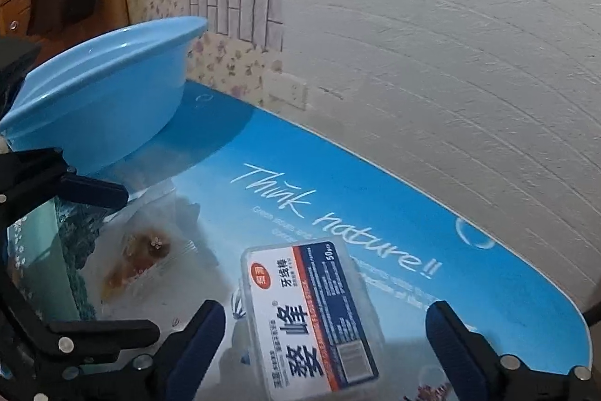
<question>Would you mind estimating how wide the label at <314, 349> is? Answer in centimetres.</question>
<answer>4.3 cm</answer>
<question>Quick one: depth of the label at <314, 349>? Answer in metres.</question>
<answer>0.106 m</answer>
